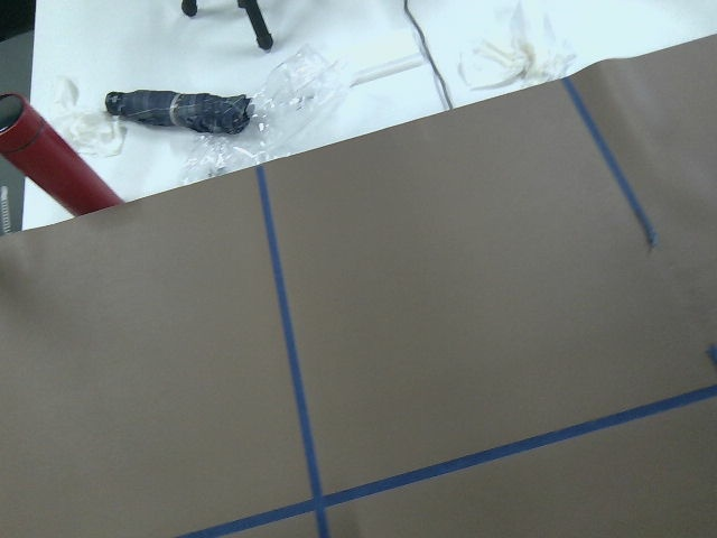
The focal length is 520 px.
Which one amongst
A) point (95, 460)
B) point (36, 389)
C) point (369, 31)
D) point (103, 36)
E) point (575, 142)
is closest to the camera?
point (95, 460)

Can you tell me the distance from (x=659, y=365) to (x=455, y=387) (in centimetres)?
19.6

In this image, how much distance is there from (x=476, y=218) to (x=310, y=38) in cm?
47.9

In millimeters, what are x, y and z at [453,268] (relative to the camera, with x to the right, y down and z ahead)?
(102, -4, 567)

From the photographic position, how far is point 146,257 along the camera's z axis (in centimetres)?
61.8

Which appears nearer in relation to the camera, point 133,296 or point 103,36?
point 133,296

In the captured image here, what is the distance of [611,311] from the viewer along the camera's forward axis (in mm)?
528

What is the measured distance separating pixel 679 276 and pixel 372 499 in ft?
1.251

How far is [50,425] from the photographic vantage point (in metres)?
0.547

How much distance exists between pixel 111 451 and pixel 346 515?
249mm

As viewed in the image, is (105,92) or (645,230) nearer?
(645,230)

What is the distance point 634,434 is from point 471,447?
15.0cm

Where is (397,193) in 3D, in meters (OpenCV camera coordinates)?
(0.045, -0.093, 0.615)

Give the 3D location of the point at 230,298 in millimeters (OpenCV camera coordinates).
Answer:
(-144, 30, 584)

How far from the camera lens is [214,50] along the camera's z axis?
88.4 centimetres

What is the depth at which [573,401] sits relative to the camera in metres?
0.497

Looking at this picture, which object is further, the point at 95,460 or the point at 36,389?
the point at 36,389

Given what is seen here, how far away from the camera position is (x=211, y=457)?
1.689ft

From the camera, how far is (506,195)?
1.958ft

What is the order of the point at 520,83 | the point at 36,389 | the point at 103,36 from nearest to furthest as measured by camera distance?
the point at 36,389
the point at 520,83
the point at 103,36

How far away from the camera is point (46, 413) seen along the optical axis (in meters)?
0.553

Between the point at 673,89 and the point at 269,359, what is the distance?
576 mm

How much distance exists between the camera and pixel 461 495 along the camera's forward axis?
0.475 m
